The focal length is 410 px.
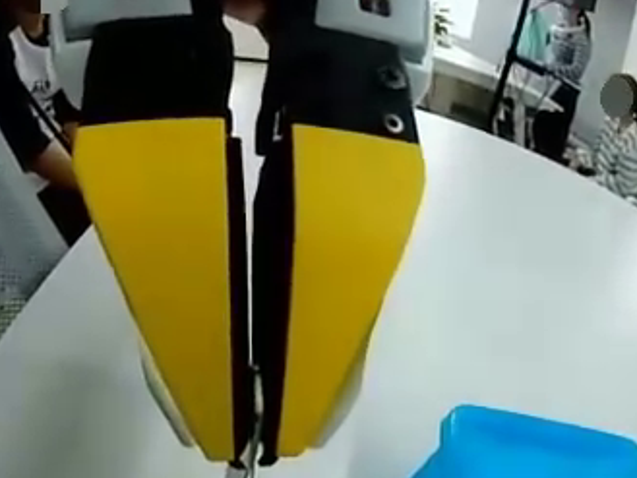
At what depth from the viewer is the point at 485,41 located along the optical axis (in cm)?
344.7

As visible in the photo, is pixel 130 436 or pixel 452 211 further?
pixel 452 211

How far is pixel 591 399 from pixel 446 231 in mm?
185

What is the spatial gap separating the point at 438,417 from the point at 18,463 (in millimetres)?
207

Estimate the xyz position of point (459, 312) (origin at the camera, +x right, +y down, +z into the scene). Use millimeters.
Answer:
(97, 45, 266)

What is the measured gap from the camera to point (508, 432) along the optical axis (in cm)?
13.7

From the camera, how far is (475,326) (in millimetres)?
258

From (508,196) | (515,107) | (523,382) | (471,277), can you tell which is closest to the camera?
(523,382)

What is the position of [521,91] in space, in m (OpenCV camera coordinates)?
(1.052, -0.801, 1.832)

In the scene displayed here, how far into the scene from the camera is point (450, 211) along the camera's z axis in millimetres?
385

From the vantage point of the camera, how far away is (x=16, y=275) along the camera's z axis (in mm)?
212

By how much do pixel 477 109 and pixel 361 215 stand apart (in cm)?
276.5

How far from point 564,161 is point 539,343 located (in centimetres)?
242.5

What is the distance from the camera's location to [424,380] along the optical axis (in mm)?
211

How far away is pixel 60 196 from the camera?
692mm

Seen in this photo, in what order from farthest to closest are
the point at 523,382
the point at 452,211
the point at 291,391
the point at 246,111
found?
the point at 246,111
the point at 452,211
the point at 523,382
the point at 291,391

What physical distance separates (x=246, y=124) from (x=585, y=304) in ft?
1.34

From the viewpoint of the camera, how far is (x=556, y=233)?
0.42m

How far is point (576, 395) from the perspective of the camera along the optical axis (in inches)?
8.92

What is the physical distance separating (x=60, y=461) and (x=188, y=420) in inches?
5.58

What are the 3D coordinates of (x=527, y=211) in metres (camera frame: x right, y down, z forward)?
(0.249, -0.045, 0.445)

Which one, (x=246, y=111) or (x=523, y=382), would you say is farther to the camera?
(x=246, y=111)

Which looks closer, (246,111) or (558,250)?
(558,250)
